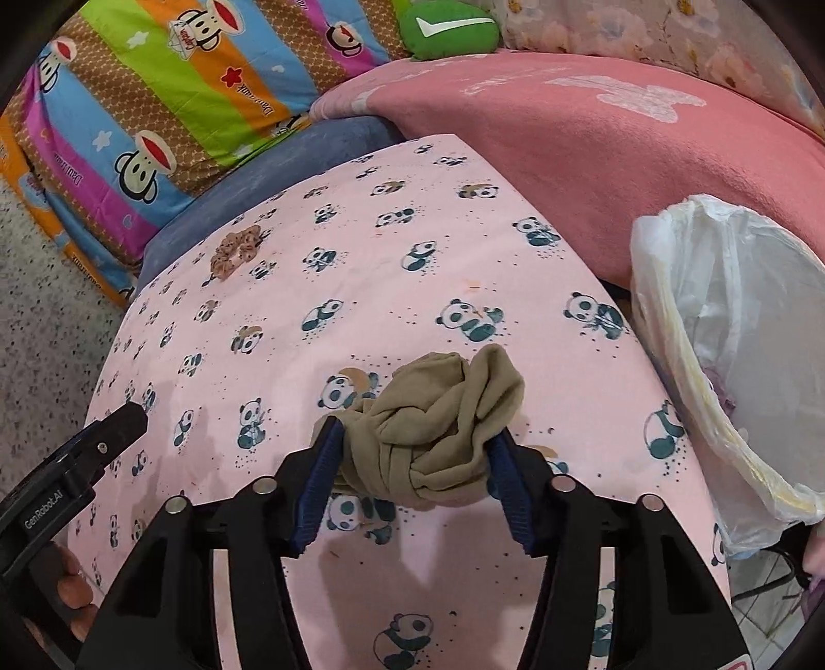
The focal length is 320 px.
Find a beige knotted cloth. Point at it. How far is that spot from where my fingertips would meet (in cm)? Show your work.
Where the fingertips would meet: pixel (417, 435), depth ≈ 12.9 cm
Beige knotted cloth: pixel (413, 442), depth ≈ 10.6 cm
Ahead = object depth - fingertip depth = 10.6 - 12.9 = -2.3 cm
Right of the fingertips ≈ -0.1 cm
Down from the fingertips ≈ -0.4 cm
Distance = √(ahead² + right² + down²) = √((-2.3)² + (-0.1)² + (-0.4)²) = 2.3 cm
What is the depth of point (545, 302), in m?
0.162
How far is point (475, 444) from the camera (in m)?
0.101
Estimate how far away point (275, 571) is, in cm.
4.8
